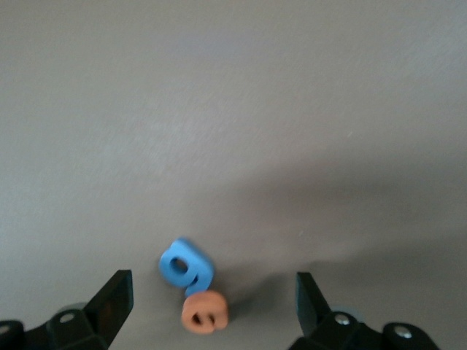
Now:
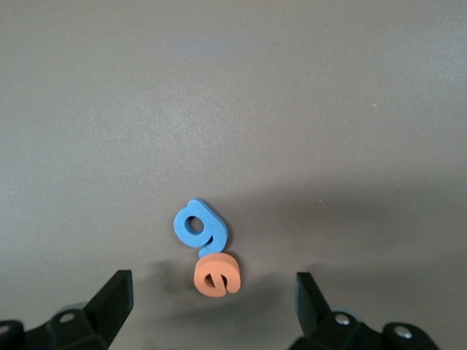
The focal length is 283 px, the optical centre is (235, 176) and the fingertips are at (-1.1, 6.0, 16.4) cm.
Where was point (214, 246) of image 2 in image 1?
[199, 284]
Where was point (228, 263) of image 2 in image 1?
[213, 303]
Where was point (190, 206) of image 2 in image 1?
[174, 248]
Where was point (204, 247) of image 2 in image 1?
[190, 286]
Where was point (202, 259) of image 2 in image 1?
[188, 299]
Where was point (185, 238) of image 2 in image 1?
[171, 279]
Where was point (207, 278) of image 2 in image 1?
[194, 318]
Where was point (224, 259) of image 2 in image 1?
[209, 298]
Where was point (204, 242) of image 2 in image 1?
[190, 281]
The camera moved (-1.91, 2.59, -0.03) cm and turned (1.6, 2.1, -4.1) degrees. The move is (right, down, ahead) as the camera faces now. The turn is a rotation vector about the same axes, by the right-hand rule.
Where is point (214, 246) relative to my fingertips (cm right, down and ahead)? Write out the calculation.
In image 1: (199, 284)
Lens distortion: small
With the camera's turn undone = (199, 284) rotated by (-1.6, -2.1, 4.1) degrees = (180, 291)
Parallax in y = 291 - 246 = 45 px
Pixels from centre = 291 - 176 = 115 px
Depth = (focal length * move down - pixels from centre * move ahead) / parallax = (283 * 2.59 - 115 * (-0.03)) / 45 = (732.97 - (-3.45)) / 45 = 736.42 / 45 = 16.4 cm
Right of the camera = (x - centre x) * depth / focal length = (214 - 235) * 16.4 / 283 = -1.2 cm
Down from the camera = (y - centre y) * depth / focal length = (246 - 176) * 16.4 / 283 = 4.1 cm
From the fingertips = (right, down, depth) - fingertips = (-1.2, 4.1, 16.4) - (-1.1, 6.0, 16.4) = (-0.1, -1.9, 0.0) cm
If I closed now, would that point be between the fingertips? no
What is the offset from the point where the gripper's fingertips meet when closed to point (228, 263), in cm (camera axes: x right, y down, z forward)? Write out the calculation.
In image 1: (213, 303)
Lens distortion: small
With the camera's turn undone = (213, 303) rotated by (-1.6, -2.1, 4.1) degrees = (193, 311)
Parallax in y = 311 - 263 = 48 px
Pixels from centre = 311 - 176 = 135 px
Depth = (focal length * move down - pixels from centre * move ahead) / parallax = (283 * 2.59 - 135 * (-0.03)) / 48 = (732.97 - (-4.05)) / 48 = 737.02 / 48 = 15.4 cm
Right of the camera = (x - centre x) * depth / focal length = (228 - 235) * 15.4 / 283 = -0.4 cm
Down from the camera = (y - centre y) * depth / focal length = (263 - 176) * 15.4 / 283 = 4.7 cm
From the fingertips = (right, down, depth) - fingertips = (-0.4, 4.7, 15.4) - (-1.1, 6.0, 16.4) = (0.7, -1.3, -1.0) cm
If I closed now, would that point be between the fingertips? maybe
